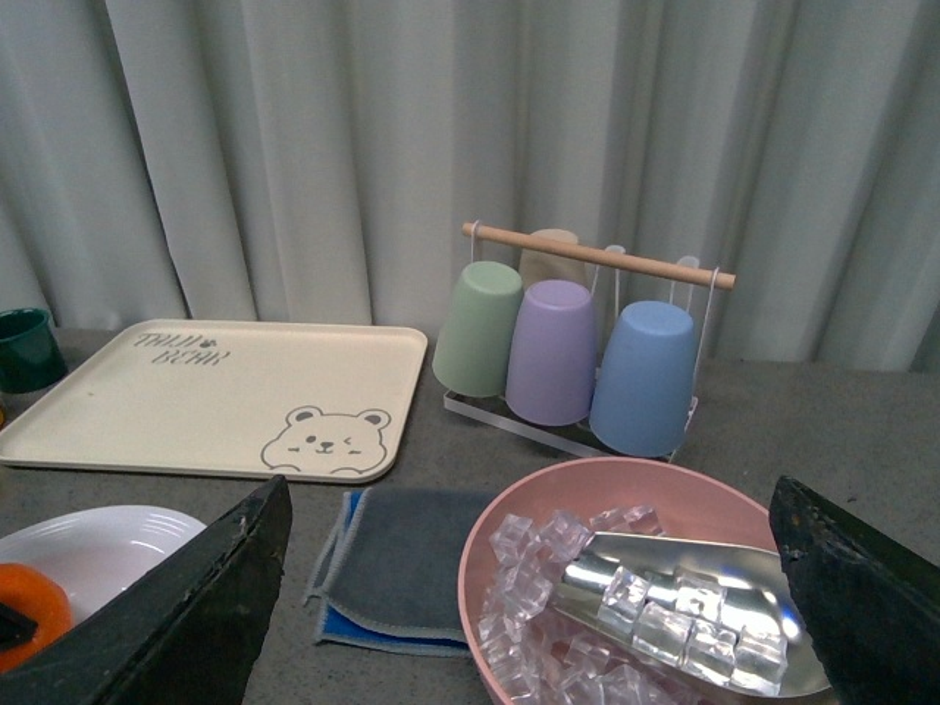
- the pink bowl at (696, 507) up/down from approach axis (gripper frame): 8.0 inches down
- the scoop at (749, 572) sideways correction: 5.5 inches to the right
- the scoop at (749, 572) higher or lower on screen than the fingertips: lower
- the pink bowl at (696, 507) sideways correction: 5.4 inches to the right
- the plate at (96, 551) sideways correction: 11.0 inches to the left
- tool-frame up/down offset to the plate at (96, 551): 10.2 inches down
